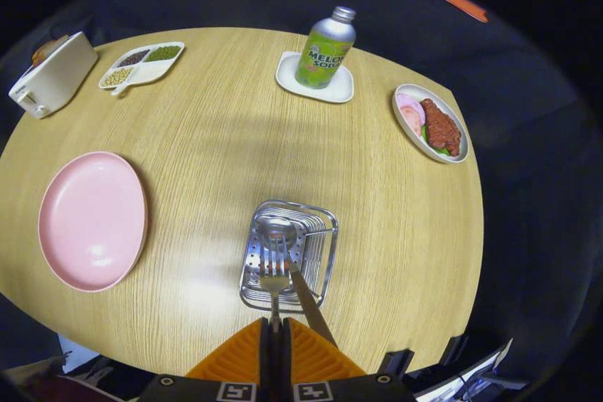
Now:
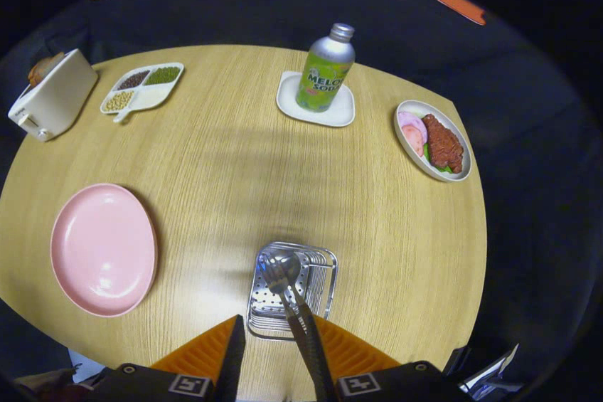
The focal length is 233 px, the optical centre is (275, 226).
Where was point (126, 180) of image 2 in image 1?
[120, 149]
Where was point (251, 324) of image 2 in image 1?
[246, 297]
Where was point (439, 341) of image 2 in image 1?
[436, 327]
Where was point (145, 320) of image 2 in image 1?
[132, 295]
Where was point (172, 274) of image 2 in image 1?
[162, 244]
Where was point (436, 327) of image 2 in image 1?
[433, 312]
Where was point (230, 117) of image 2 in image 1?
[228, 91]
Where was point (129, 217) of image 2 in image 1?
[120, 184]
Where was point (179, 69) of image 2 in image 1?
[180, 47]
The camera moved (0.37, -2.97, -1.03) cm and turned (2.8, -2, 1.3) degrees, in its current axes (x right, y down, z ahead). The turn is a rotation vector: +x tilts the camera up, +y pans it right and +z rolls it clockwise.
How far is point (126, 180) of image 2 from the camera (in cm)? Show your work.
In image 1: (120, 149)
Lens distortion: too large to triangulate
Depth ≈ 29.2 cm
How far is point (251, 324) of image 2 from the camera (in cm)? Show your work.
In image 1: (246, 297)
Lens distortion: too large to triangulate
Depth ≈ 25.9 cm
